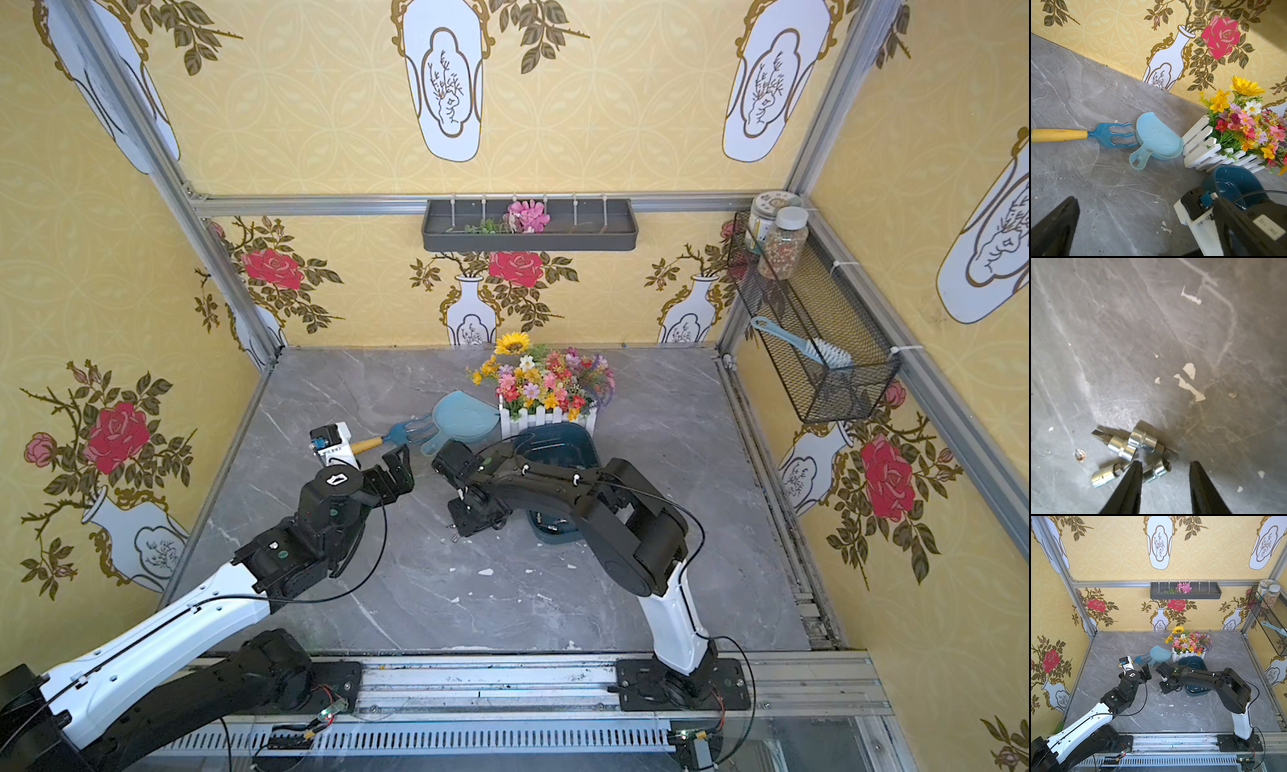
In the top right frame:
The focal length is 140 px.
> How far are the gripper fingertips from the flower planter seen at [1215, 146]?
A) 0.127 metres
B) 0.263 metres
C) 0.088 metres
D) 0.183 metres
B
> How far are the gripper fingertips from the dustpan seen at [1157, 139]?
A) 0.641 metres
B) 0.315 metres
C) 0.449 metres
B
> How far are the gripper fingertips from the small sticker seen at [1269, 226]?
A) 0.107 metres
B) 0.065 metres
A
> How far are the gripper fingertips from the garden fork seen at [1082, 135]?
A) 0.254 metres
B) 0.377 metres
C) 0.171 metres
A
